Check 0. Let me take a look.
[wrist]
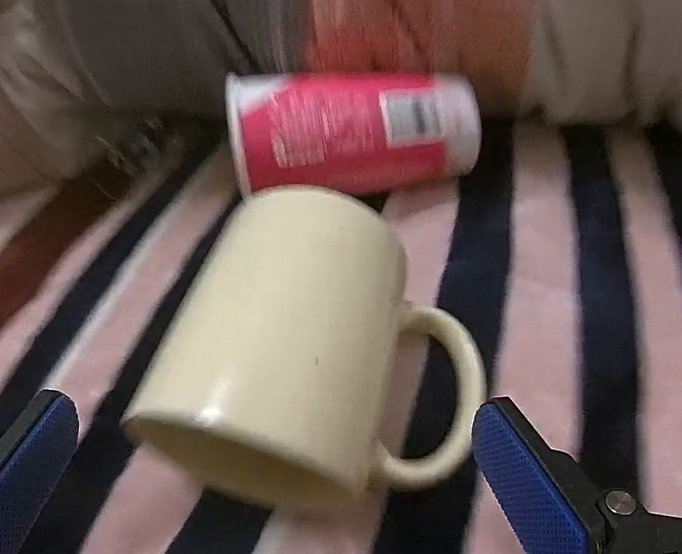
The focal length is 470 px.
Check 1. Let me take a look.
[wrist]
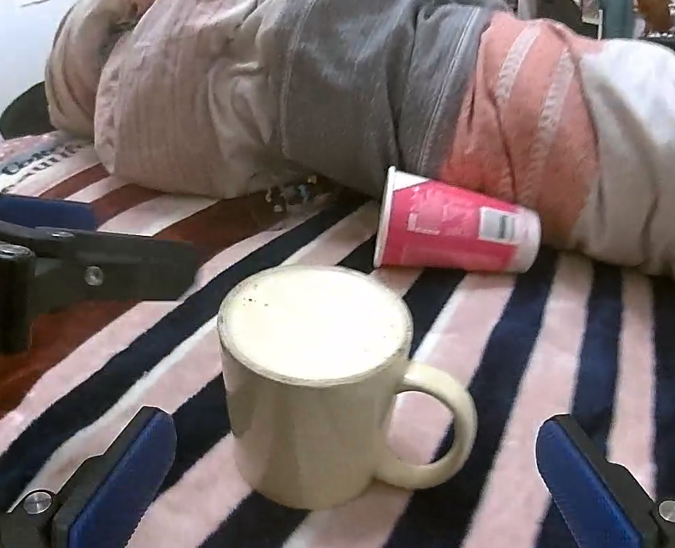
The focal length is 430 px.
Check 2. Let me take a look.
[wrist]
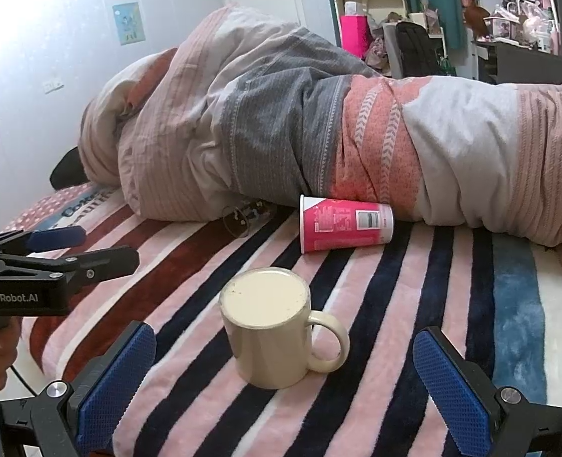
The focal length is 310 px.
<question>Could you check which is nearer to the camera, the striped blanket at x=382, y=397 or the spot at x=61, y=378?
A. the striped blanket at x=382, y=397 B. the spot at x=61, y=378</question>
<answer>A.</answer>
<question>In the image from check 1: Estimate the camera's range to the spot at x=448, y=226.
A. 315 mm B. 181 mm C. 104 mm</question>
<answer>A.</answer>
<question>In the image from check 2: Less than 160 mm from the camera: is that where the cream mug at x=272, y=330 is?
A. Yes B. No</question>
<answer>B.</answer>
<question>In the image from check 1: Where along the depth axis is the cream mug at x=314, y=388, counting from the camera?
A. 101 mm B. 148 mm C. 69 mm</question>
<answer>B.</answer>
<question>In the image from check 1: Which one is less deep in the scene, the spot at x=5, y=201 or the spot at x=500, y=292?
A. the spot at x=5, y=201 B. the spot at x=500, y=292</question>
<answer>A.</answer>
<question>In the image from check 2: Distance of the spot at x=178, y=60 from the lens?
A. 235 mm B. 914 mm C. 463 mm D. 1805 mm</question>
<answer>C.</answer>
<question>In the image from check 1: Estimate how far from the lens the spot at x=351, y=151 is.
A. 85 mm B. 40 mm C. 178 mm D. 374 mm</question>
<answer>D.</answer>
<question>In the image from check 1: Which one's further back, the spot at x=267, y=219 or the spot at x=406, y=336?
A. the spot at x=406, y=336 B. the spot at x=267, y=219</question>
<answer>B.</answer>
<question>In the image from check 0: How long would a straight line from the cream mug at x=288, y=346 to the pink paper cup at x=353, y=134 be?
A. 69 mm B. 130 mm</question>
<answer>B.</answer>
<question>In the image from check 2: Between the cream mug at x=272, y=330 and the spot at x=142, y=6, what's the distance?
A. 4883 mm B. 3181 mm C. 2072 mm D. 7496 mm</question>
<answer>B.</answer>
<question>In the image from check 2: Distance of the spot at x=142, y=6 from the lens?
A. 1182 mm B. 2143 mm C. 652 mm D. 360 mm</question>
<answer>B.</answer>
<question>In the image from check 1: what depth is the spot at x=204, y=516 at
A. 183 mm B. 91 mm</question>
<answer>A.</answer>
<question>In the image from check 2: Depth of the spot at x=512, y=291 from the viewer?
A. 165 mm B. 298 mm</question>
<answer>B.</answer>
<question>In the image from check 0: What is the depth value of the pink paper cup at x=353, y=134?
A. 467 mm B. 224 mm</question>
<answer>B.</answer>
